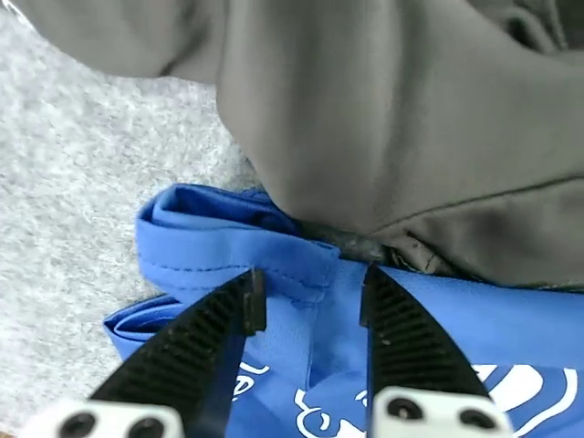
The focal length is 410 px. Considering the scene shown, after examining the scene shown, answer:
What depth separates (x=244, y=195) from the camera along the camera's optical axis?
0.457ft

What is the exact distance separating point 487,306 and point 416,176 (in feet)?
0.195

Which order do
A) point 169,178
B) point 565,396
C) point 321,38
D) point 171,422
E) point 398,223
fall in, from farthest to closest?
point 565,396
point 169,178
point 398,223
point 321,38
point 171,422

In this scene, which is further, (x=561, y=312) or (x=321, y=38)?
(x=561, y=312)

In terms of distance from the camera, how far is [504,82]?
3.94 inches

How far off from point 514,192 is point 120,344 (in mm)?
158

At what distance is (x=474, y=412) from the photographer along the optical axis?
0.238ft

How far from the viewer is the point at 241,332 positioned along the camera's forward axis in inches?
4.59

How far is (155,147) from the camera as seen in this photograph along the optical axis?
14.2 centimetres

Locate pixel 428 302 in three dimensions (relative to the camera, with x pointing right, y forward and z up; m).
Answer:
(0.048, 0.137, -0.029)

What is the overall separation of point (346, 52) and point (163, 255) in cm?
8.0

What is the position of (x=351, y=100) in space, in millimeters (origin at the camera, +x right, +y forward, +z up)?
(18, 108, 30)

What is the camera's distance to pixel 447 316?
13.9cm

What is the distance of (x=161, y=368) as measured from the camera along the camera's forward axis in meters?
0.089

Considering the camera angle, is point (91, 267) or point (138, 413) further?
point (91, 267)

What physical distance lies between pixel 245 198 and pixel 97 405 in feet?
0.253

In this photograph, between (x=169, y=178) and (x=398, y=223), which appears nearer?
(x=398, y=223)

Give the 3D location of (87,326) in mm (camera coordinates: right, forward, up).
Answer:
(-90, 193, -52)

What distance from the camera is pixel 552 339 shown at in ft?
0.473

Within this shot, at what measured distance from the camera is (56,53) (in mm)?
126

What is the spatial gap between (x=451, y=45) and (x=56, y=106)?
4.69 inches

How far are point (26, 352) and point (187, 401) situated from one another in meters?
0.169

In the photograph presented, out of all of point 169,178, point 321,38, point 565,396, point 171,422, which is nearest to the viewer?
point 171,422
